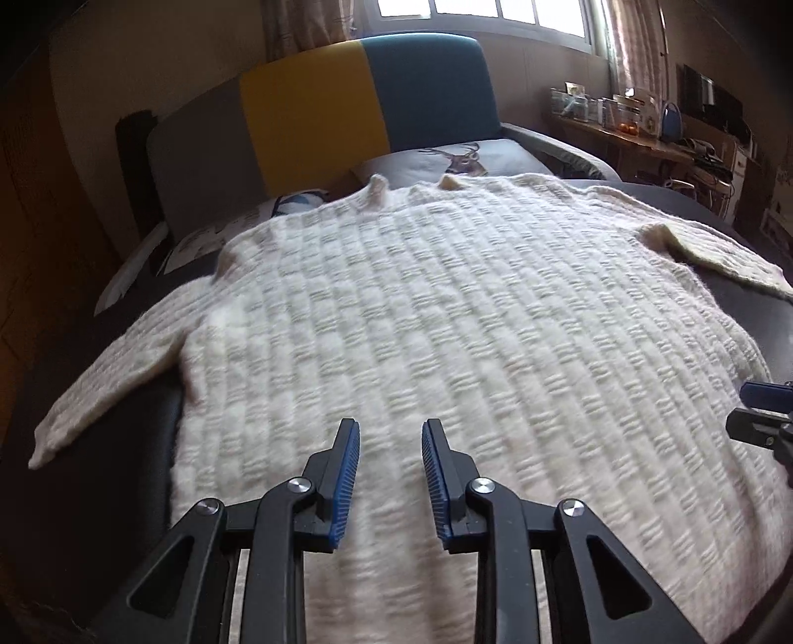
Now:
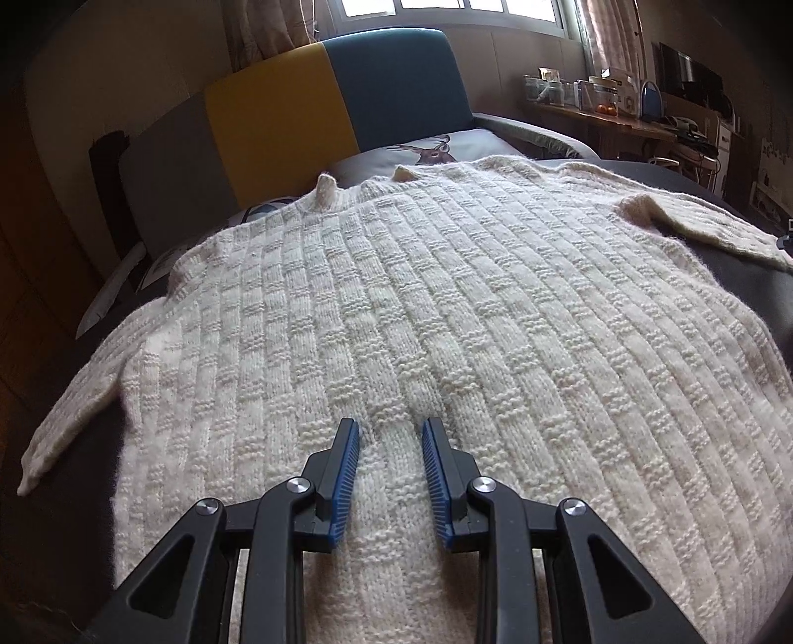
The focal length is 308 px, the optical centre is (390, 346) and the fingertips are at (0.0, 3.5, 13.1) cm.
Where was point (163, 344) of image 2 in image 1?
[226, 320]
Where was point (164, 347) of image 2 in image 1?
[228, 323]
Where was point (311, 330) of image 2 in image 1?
[384, 318]
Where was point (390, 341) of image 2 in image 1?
[460, 331]
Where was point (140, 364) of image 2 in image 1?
[204, 337]
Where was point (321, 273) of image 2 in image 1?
[386, 268]
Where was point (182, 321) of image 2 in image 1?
[242, 299]
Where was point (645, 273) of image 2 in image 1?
[658, 292]
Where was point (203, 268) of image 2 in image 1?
[257, 251]
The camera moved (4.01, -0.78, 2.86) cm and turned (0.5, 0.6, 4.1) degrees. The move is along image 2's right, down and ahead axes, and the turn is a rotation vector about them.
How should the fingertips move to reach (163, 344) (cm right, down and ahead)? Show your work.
Same point in image 1: (226, 320)
Lens distortion: too large to triangulate
Depth: about 18.6 cm
Right of the camera: about -17.2 cm
Down from the camera: about -0.1 cm
Offset = (right, down, depth) - fingertips = (-17.2, -0.1, 18.6) - (0.0, 3.5, 13.1) = (-17.2, -3.6, 5.5) cm
Between the fingers? no
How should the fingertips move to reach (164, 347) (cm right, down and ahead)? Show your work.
Same point in image 1: (228, 323)
Lens distortion: too large to triangulate
Depth: about 18.4 cm
Right of the camera: about -16.8 cm
Down from the camera: about 0.1 cm
Offset = (right, down, depth) - fingertips = (-16.8, 0.1, 18.4) - (0.0, 3.5, 13.1) = (-16.8, -3.4, 5.3) cm
Between the fingers? no
